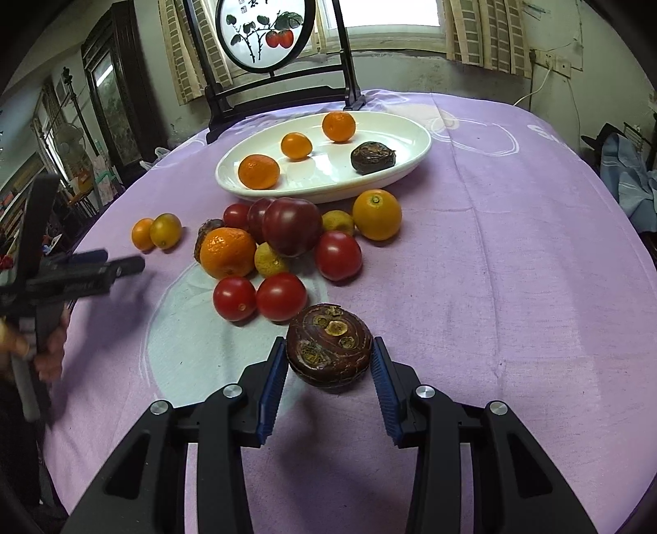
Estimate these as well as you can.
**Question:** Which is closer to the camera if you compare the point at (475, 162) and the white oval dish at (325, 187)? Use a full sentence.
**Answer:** Of the point at (475, 162) and the white oval dish at (325, 187), the shallower in depth is the white oval dish at (325, 187).

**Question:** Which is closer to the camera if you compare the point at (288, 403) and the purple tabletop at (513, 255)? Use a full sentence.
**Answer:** Of the point at (288, 403) and the purple tabletop at (513, 255), the shallower in depth is the point at (288, 403).

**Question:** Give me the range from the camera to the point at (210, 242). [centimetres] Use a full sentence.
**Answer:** The point at (210, 242) appears at a camera distance of 17 centimetres.

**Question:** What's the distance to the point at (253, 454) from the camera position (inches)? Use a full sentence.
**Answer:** Relative to the camera, the point at (253, 454) sits at a depth of 4 inches.

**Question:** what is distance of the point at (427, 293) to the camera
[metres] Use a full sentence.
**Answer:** The camera is separated from the point at (427, 293) by 0.15 metres.

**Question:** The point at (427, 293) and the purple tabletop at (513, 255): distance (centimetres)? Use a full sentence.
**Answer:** Between the point at (427, 293) and the purple tabletop at (513, 255), the distance is 8 centimetres.

